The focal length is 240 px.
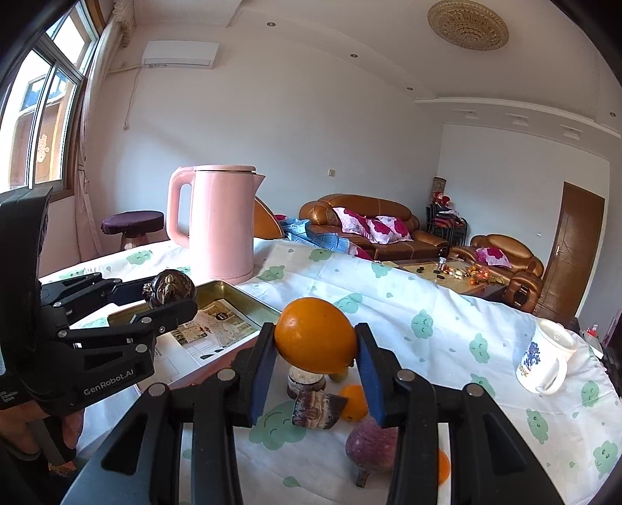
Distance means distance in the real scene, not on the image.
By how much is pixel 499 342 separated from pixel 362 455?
1.166ft

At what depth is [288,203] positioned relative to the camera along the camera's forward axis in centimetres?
279.0

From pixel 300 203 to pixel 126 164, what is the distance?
2.094 metres

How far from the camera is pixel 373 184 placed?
335.2 centimetres

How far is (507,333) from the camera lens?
32.7 centimetres

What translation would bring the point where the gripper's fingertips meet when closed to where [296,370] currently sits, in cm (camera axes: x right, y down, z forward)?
(-1.9, 7.0, 10.0)

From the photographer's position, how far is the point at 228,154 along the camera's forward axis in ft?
7.261

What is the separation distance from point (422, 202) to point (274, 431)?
15.309 feet

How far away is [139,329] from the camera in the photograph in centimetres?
11.1

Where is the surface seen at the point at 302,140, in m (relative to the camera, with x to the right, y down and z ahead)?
(-0.140, -1.533, 2.579)

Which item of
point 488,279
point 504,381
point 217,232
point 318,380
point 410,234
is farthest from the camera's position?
point 410,234

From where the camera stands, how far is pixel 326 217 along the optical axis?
2.612m

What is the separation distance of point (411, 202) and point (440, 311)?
4055 millimetres

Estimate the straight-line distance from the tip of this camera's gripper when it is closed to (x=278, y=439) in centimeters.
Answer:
13.4

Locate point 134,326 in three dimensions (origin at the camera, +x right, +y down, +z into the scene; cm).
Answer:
(-10.8, 3.6, 11.1)

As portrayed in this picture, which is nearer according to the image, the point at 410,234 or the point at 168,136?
the point at 168,136

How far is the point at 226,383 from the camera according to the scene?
71 millimetres

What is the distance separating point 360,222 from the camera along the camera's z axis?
2612 millimetres

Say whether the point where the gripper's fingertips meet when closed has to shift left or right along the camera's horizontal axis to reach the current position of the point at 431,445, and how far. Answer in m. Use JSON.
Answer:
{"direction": "right", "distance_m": 0.029}

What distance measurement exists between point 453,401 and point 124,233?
221.6 centimetres

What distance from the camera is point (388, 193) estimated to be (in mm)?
3579

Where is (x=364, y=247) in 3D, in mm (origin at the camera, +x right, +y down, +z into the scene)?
(501, -197, 2330)

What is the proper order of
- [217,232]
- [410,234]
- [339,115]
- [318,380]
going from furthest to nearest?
[410,234] > [339,115] > [217,232] > [318,380]

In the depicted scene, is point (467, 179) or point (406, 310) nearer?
point (406, 310)

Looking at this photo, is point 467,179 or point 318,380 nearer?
point 318,380

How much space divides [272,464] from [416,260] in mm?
2945

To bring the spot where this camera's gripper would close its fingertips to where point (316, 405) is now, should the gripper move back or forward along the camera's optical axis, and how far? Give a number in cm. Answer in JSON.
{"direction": "forward", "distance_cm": 5.5}
